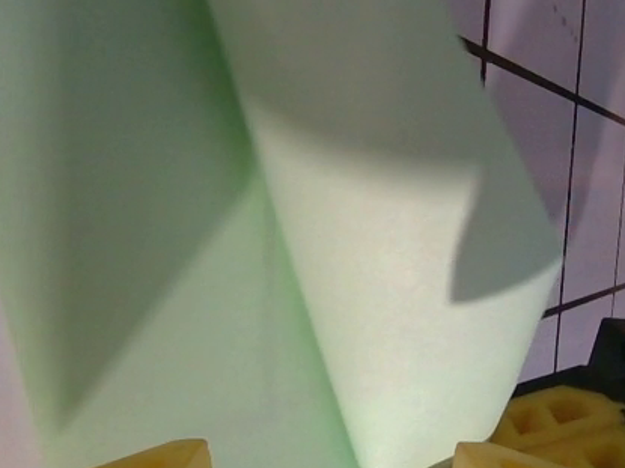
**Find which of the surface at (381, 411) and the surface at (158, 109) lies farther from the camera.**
the surface at (381, 411)

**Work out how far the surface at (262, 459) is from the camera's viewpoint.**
5.3 in

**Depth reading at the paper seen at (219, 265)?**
4.8 in

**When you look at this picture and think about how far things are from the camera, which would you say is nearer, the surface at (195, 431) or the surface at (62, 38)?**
the surface at (62, 38)

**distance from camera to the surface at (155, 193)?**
4.3 in

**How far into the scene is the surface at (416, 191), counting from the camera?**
4.0 in

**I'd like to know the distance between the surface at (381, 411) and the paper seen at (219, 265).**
1.9 in

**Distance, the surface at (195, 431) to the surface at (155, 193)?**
1.9 in

